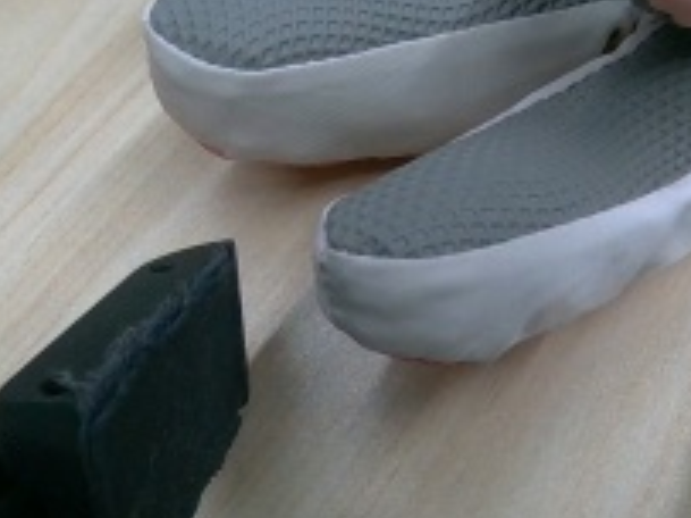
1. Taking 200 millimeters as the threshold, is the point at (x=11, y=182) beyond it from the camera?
no
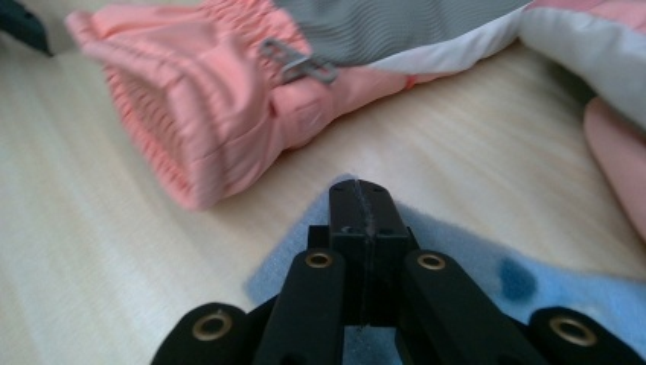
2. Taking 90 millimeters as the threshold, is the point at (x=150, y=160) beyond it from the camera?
yes
